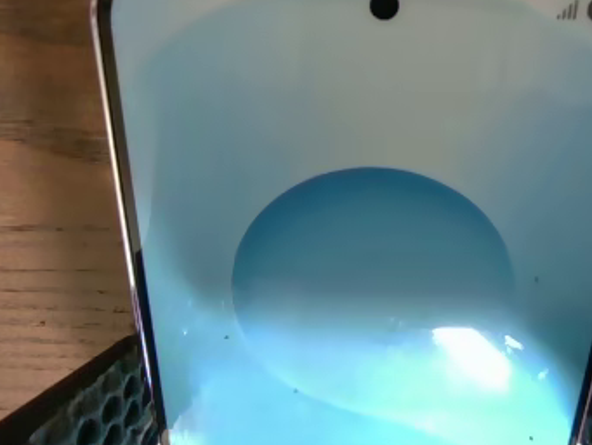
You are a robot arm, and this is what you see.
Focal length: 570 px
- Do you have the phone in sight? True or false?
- True.
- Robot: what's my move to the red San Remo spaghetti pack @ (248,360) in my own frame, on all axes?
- Red San Remo spaghetti pack not visible.
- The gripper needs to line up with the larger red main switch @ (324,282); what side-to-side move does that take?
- Not visible.
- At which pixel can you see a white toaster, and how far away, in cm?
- Not in this picture.
